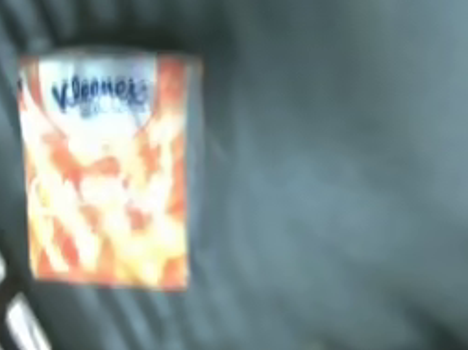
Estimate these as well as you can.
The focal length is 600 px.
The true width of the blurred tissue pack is 5 cm.
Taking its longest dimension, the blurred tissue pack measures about 8 cm.
